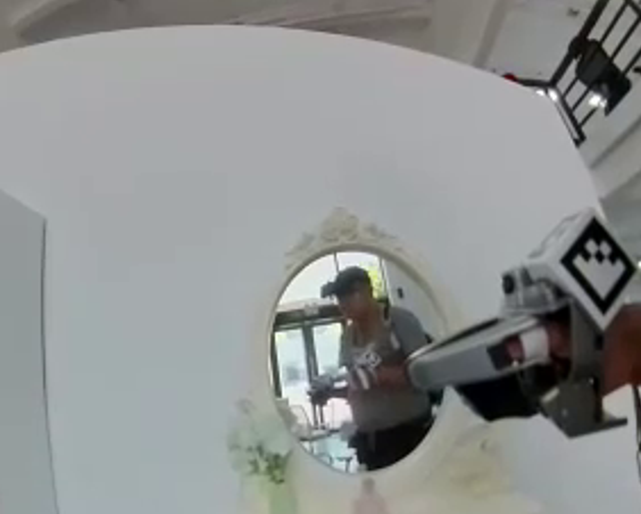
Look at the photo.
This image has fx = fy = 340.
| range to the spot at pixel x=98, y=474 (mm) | 735 |
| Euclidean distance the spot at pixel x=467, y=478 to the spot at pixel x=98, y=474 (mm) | 1040 |
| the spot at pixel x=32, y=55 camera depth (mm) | 1454 |
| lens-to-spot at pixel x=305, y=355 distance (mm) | 874 |
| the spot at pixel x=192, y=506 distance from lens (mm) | 715 |
